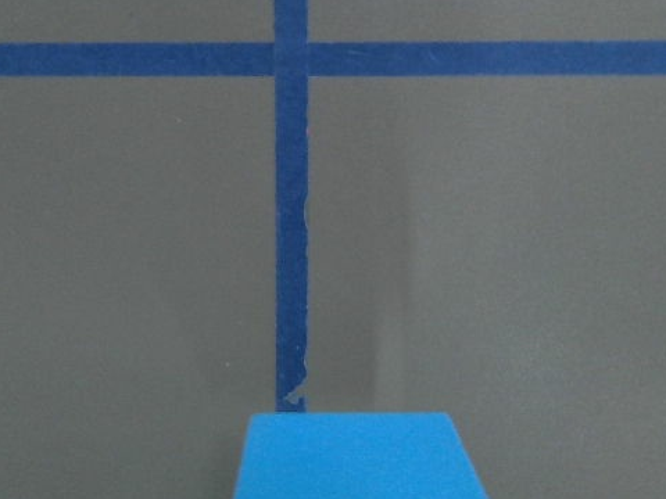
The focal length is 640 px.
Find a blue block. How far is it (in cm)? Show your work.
Location: (314, 469)
Edges: (242, 469), (472, 469)
Size in pixels = 472 - 242 = 230 px
Actual size ≈ 5.0 cm
Distance = focal length × actual size / size in pixels = 640 × 5.0 / 230 = 13.9 cm
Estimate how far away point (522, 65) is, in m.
0.19
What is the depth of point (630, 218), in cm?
19.2
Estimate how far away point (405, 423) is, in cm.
15.4
